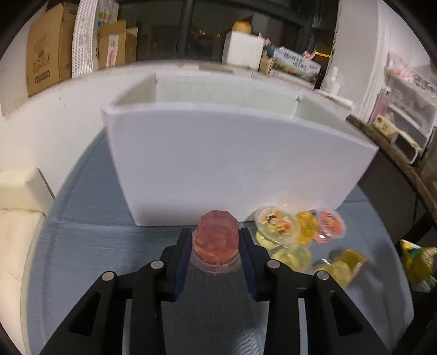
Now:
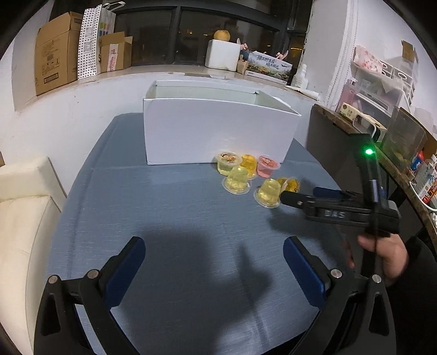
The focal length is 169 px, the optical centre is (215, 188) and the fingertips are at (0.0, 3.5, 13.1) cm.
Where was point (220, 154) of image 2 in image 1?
[264, 217]
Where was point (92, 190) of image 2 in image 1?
[55, 269]
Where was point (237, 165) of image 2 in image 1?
[295, 243]
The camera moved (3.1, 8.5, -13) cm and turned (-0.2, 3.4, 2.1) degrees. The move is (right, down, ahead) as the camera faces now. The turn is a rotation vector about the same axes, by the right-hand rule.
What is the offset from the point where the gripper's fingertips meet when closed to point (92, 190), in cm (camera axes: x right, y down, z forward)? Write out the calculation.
In image 1: (55, 269)
Lens distortion: too large to triangulate
Estimated depth ≈ 21.8 cm
Right of the camera ≈ -19.8 cm
Down from the camera ≈ 0.2 cm
Offset = (right, down, depth) - fingertips = (-19.8, 0.2, 21.8) - (0.0, 3.5, 13.1) = (-19.8, -3.3, 8.7) cm
If I closed now, would that point be between the fingertips? no
